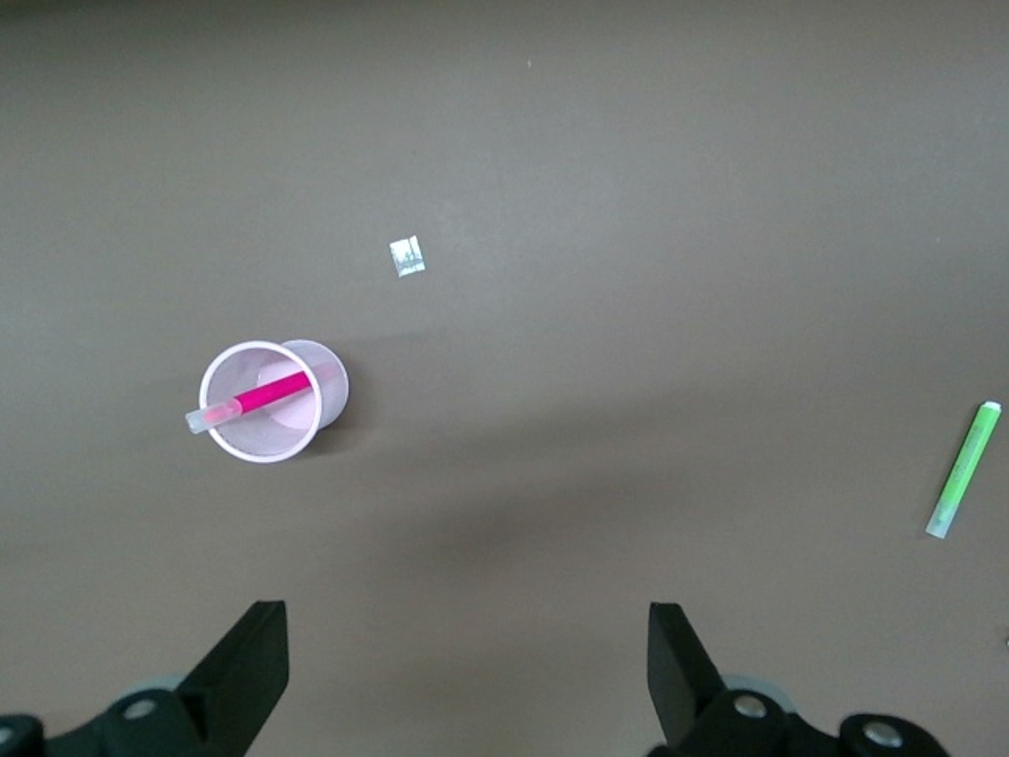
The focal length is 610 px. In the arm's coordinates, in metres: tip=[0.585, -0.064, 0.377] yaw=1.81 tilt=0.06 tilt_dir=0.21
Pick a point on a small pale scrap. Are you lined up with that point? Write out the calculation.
Small pale scrap: pixel (410, 256)
Going straight down, the gripper lands at: (498, 393)
Gap right in the image ~ -0.072 m
Gap up in the image ~ 0.122 m
Image right, in the arm's axes = (cos(yaw), sin(yaw)) = (cos(1.81), sin(1.81)) = (-0.237, 0.972)
Image up, in the arm's axes = (-sin(yaw), cos(yaw)) = (-0.972, -0.237)
Move = gap right * image right + gap up * image up = -0.072 * (-0.237, 0.972) + 0.122 * (-0.972, -0.237) = (-0.102, -0.099) m
Goal = tip + move = (0.585, -0.064) + (-0.102, -0.099) = (0.483, -0.163) m
Distance to move = sqrt((-0.102)**2 + (-0.099)**2) = 0.142 m
Lined up (within 0.02 m)? 0.142 >= 0.02, so no
